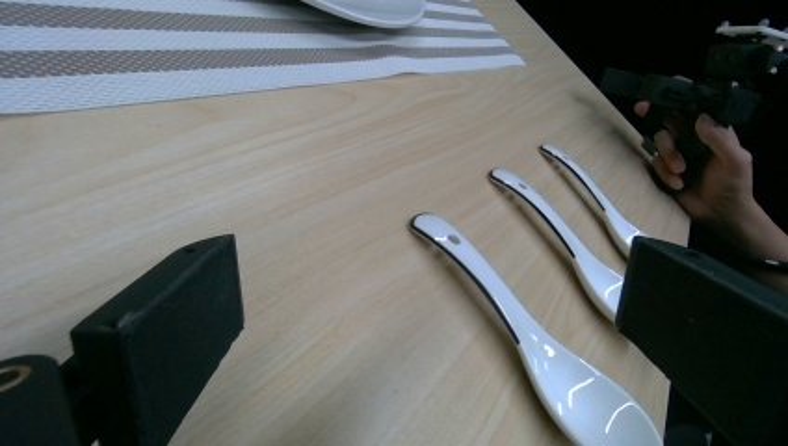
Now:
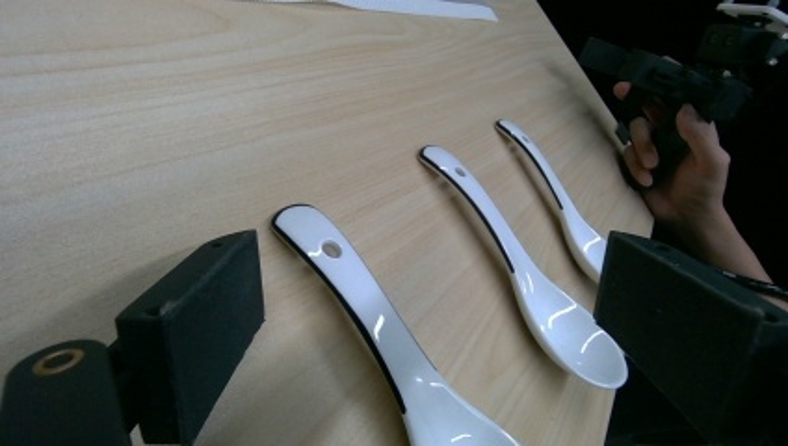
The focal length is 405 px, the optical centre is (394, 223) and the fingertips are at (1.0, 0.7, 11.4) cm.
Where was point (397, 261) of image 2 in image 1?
[489, 251]
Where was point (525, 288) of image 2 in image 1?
[585, 269]
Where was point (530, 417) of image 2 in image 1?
[605, 365]
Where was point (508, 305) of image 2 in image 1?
[573, 284]
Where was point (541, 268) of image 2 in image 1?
[595, 255]
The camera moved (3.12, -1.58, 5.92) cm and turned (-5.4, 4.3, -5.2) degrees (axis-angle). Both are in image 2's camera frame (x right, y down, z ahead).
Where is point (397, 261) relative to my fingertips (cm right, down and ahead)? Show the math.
Match in image 1: (489, 251)
Lens distortion: small
Without the rotation = (489, 251) rotated by (5.4, -4.3, 5.2) degrees = (456, 220)
Shift in x = 456 - 397 = 59 px
Pixels from centre = 456 - 394 = 62 px
Depth = (focal length * move right - pixels from centre * move ahead) / shift = (405 * 3.12 - 62 * 5.92) / 59 = (1263.6 - 367.04) / 59 = 896.56 / 59 = 15.2 cm
Right of the camera = (x - centre x) * depth / focal length = (397 - 394) * 15.2 / 405 = 0.1 cm
Down from the camera = (y - centre y) * depth / focal length = (261 - 223) * 15.2 / 405 = 1.4 cm
From the fingertips = (right, down, depth) - fingertips = (0.1, 1.4, 15.2) - (1.0, 0.7, 11.4) = (-0.9, 0.7, 3.8) cm
Between the fingers? no
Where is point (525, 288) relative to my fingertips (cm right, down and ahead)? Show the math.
Match in image 1: (585, 269)
Lens distortion: small
Without the rotation = (585, 269) rotated by (5.4, -4.3, 5.2) degrees = (545, 245)
Shift in y = 245 - 288 = -43 px
Pixels from centre = 245 - 223 = 22 px
Depth = (focal length * move down - pixels from centre * move ahead) / shift = (405 * (-1.58) - 22 * 5.92) / (-43) = (-639.9 - 130.24) / (-43) = -770.14 / (-43) = 17.9 cm
Right of the camera = (x - centre x) * depth / focal length = (525 - 394) * 17.9 / 405 = 5.8 cm
Down from the camera = (y - centre y) * depth / focal length = (288 - 223) * 17.9 / 405 = 2.9 cm
From the fingertips = (right, down, depth) - fingertips = (5.8, 2.9, 17.9) - (1.0, 0.7, 11.4) = (4.8, 2.2, 6.5) cm
Between the fingers? no
